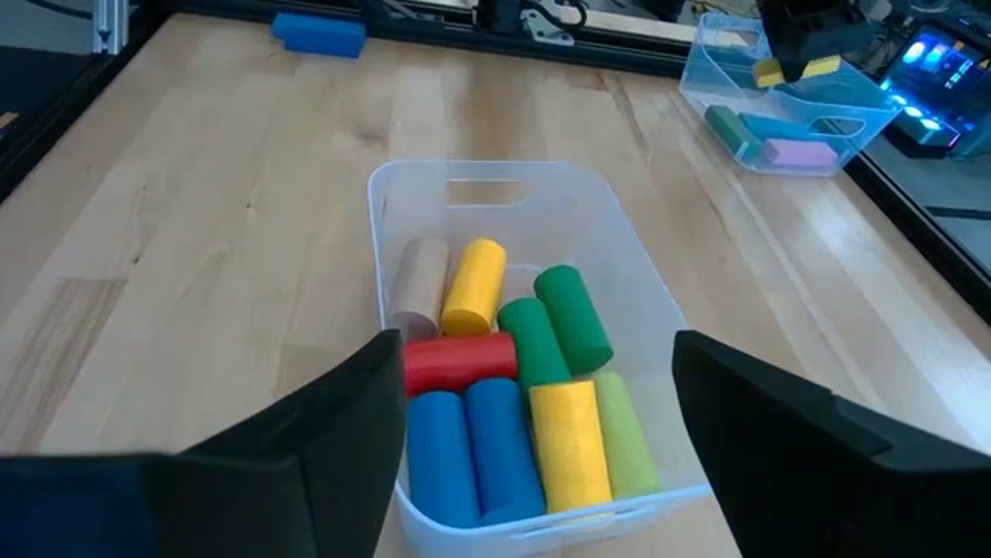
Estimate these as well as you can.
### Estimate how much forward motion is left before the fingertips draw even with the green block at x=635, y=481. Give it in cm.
9

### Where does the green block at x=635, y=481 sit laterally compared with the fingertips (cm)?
5 to the right

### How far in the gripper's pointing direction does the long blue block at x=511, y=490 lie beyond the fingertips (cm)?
7

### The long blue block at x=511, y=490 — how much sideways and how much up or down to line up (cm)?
0 to the left; 11 down

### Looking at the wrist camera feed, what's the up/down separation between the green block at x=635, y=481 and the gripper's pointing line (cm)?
11 down

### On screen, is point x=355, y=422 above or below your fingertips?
below

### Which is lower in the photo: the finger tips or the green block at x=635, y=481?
the green block at x=635, y=481

